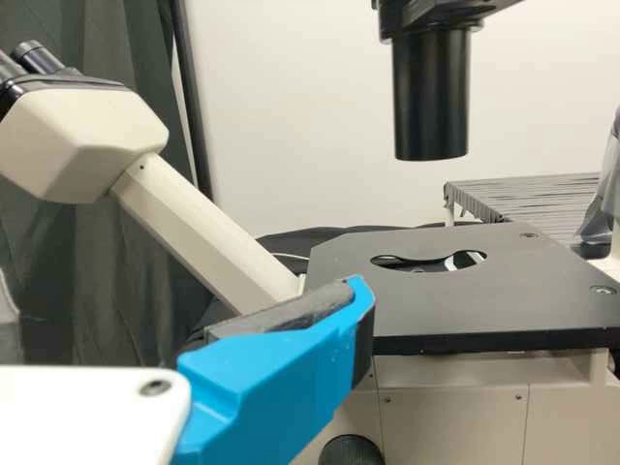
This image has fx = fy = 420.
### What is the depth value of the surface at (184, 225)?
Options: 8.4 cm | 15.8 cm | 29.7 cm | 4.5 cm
29.7 cm

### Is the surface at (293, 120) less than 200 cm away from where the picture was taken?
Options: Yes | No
Yes

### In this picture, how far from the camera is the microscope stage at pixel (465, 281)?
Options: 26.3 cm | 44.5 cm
26.3 cm

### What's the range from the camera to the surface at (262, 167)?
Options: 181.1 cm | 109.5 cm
109.5 cm

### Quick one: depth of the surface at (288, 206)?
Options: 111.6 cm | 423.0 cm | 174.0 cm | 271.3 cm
111.6 cm

